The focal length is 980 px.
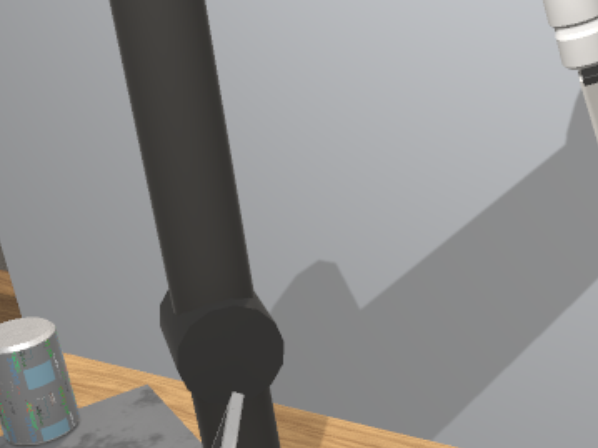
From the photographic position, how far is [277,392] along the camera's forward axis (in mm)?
1424

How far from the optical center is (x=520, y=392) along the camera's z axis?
1.160 metres

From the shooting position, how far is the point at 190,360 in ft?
2.232

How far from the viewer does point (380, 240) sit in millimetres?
1210

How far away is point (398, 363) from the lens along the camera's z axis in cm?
126.3

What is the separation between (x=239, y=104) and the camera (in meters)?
1.272

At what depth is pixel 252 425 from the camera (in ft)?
2.369

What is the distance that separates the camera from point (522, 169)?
1.056 m

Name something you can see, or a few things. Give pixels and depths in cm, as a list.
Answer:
- can (29, 380): 96.3 cm
